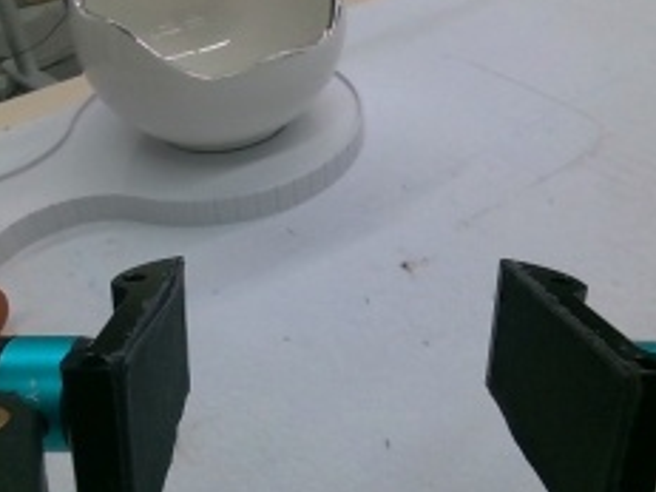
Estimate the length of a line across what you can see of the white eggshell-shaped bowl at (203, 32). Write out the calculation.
True size ~ 12.4 cm
Edge pixels: (75, 42), (342, 42)
Size in the image = 342 - 75 = 267 px
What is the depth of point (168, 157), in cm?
32.3
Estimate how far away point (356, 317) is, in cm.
25.3
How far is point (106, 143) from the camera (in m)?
0.34
